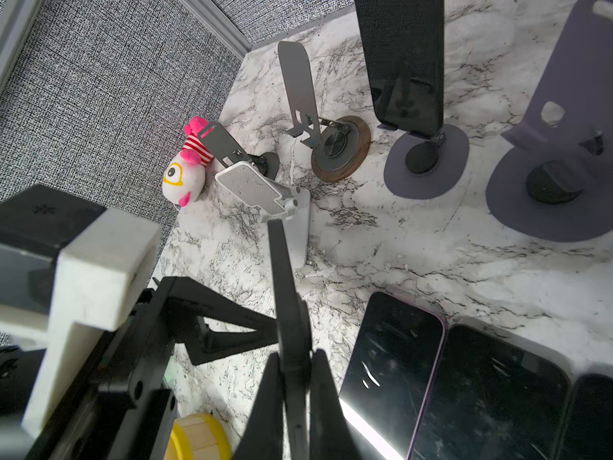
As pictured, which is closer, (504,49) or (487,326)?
(487,326)

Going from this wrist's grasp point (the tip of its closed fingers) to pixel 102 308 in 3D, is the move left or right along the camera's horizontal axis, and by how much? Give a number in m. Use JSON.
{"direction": "left", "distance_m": 0.059}

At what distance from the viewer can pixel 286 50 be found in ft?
0.879

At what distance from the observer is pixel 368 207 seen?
0.310 meters

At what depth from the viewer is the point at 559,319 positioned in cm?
19.1

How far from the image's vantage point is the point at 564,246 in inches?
7.84

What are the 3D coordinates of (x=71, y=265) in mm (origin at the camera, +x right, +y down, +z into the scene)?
(-68, 10, 71)

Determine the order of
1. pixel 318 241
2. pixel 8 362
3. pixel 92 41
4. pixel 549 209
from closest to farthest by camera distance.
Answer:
pixel 8 362 < pixel 549 209 < pixel 318 241 < pixel 92 41

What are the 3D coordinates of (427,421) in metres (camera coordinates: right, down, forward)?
(0.095, 0.141, 0.213)

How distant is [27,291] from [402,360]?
9.86 inches

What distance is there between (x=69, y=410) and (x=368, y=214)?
0.918 feet

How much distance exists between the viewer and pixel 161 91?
0.626 metres

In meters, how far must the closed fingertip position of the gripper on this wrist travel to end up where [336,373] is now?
0.211

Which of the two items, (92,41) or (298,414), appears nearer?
(298,414)

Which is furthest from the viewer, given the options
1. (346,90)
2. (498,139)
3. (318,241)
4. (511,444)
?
(346,90)

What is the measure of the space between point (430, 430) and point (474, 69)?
32.1 centimetres

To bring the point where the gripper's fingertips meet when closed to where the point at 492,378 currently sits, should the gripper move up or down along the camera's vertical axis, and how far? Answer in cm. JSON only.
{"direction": "down", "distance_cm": 5.2}

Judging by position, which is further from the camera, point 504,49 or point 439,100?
point 504,49

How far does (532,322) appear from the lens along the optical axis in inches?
7.83

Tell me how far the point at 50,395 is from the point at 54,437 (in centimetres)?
1.5

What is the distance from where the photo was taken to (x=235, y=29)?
2.201ft

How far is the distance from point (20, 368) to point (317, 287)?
0.255 metres

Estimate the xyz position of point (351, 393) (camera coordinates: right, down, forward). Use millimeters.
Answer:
(43, 147, 256)

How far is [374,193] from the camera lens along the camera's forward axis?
1.016 ft

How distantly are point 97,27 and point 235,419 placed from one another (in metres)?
0.755

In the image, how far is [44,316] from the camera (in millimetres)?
79

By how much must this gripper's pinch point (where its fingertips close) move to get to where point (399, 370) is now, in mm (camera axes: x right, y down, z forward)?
(88, 68, 139)
